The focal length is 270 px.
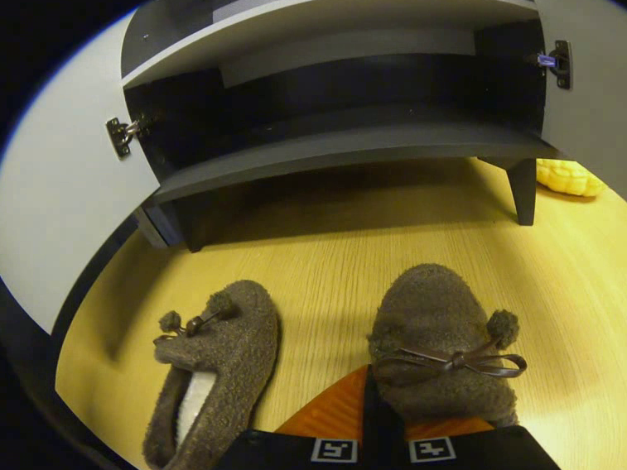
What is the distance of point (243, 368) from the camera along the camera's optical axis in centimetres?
15.8

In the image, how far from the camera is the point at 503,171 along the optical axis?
1.172 feet

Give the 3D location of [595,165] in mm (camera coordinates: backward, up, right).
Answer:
(-104, 67, 198)

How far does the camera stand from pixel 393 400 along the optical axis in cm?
8.9

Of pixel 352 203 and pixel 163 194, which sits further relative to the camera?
pixel 352 203

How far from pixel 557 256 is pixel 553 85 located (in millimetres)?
208

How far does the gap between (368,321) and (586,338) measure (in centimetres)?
20.3

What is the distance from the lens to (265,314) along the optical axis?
20.6cm

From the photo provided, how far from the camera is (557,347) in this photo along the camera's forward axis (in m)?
0.12

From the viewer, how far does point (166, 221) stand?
0.40 meters

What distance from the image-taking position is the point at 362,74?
42.8 cm

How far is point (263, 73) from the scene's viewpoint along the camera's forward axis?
1.498ft

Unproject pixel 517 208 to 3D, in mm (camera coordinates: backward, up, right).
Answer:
(-248, 43, 239)

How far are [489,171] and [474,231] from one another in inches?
7.58

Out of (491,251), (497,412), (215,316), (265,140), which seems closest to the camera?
(497,412)

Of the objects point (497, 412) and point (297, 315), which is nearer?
point (497, 412)

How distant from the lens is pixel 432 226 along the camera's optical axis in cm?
29.0

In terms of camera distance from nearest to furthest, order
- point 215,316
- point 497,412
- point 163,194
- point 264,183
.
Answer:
point 497,412, point 215,316, point 163,194, point 264,183

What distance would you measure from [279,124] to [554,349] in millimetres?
514

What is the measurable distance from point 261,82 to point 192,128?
19.9 cm

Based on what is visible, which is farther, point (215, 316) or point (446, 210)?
point (446, 210)

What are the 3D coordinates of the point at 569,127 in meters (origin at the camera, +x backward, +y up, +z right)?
(-0.124, 0.112, 0.199)

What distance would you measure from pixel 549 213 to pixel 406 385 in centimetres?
33.6
